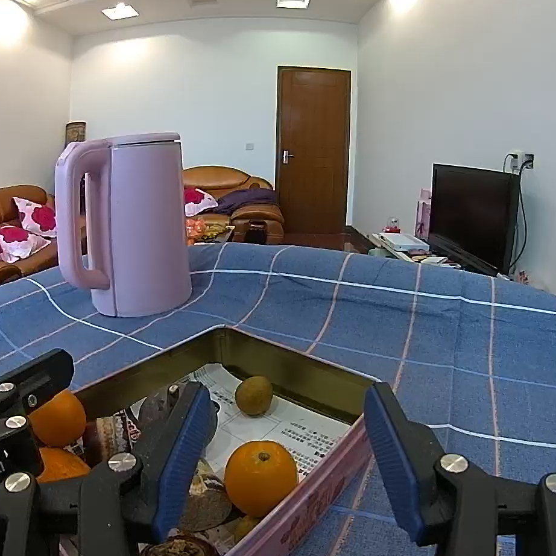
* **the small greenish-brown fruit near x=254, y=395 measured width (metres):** 0.028
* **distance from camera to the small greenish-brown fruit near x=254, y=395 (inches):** 10.0
